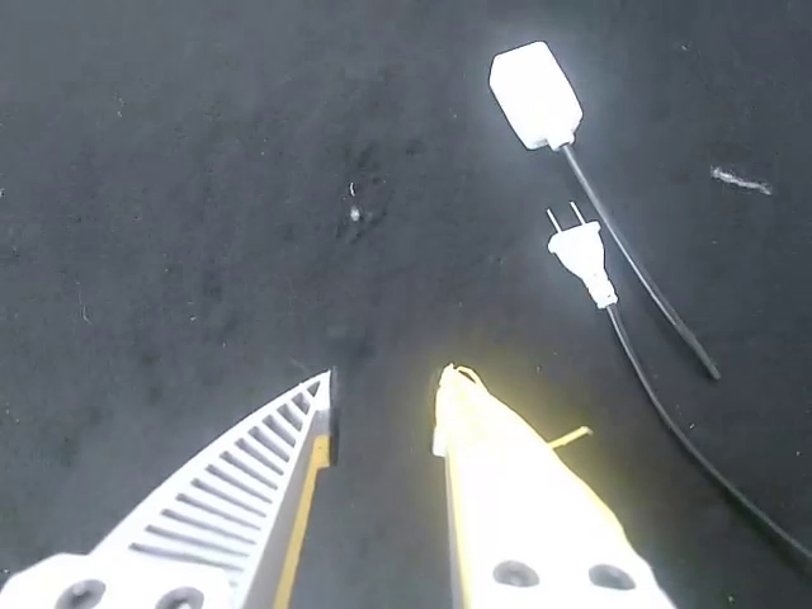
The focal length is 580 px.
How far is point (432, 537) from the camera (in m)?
0.233
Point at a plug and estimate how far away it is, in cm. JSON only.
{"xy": [576, 253], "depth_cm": 26.1}
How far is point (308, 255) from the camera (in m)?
0.271
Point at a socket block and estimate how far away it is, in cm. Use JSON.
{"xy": [536, 95], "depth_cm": 28.0}
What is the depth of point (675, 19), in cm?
30.8
